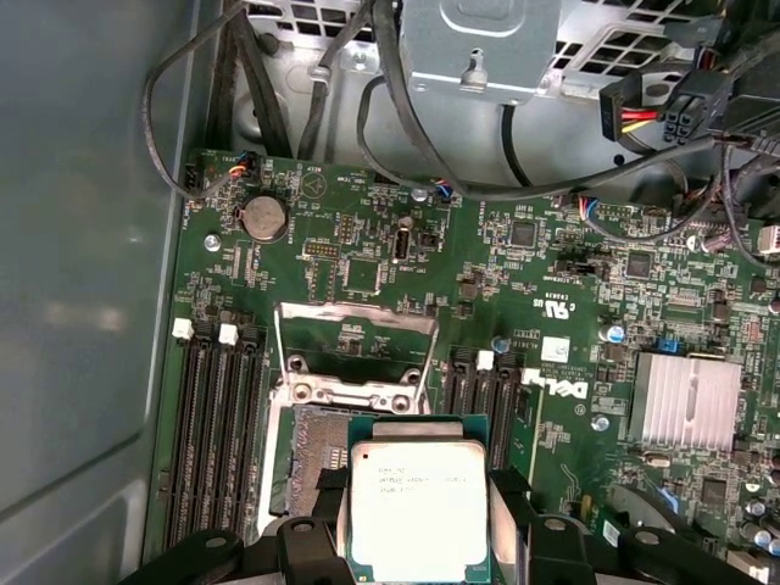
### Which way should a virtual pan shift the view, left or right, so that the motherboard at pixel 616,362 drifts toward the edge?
Left.

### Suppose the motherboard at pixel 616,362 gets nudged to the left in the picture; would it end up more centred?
Yes.

